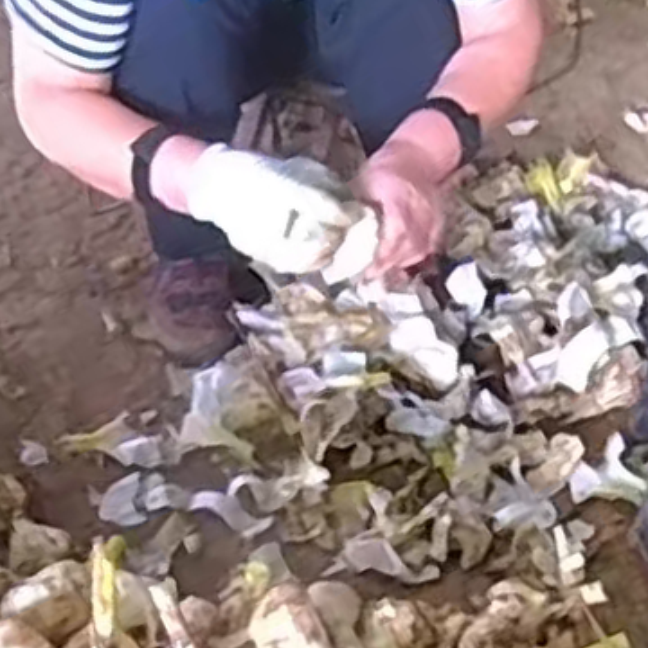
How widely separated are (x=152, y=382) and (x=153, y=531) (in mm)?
194

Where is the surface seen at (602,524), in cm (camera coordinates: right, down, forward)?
(24.8, 18.0, 101.3)

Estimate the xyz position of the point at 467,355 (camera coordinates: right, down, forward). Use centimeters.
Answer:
(14.4, 3.3, 115.4)

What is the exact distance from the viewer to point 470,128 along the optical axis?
1.037 m

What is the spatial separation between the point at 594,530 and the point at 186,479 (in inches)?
14.66

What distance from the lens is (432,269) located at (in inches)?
47.35

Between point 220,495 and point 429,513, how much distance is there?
185 mm

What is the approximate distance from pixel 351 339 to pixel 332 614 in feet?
1.311

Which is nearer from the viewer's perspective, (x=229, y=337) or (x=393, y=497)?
(x=393, y=497)

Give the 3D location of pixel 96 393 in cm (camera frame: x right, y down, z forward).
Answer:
(-22.8, 7.0, 112.9)

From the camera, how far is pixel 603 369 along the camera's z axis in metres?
1.135

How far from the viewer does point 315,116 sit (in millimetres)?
1506

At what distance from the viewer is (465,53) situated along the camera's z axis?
41.19 inches

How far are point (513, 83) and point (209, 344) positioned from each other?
38.8 centimetres

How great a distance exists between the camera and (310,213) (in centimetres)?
90.1

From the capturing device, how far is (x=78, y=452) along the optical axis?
1.055 metres

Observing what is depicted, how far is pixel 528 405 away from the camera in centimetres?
112.2

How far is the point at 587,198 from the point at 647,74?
0.349m

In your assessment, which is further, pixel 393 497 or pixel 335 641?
pixel 393 497

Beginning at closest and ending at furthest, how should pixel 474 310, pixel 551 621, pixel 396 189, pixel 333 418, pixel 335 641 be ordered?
1. pixel 335 641
2. pixel 551 621
3. pixel 396 189
4. pixel 333 418
5. pixel 474 310

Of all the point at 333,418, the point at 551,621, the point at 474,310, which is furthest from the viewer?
the point at 474,310

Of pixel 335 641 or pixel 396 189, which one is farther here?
pixel 396 189

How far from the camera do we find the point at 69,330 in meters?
1.196
